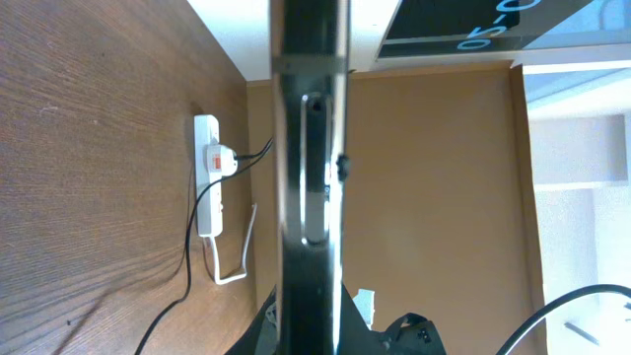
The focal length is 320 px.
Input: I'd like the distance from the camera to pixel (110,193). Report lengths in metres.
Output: 0.317 metres
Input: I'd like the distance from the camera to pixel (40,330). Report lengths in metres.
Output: 0.232 metres
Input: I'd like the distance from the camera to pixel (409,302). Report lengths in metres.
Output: 0.871 metres
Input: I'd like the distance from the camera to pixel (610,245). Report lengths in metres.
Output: 2.176 metres
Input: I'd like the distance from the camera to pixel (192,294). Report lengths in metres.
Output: 0.495 metres
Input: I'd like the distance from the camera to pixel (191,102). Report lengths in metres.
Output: 0.529 metres
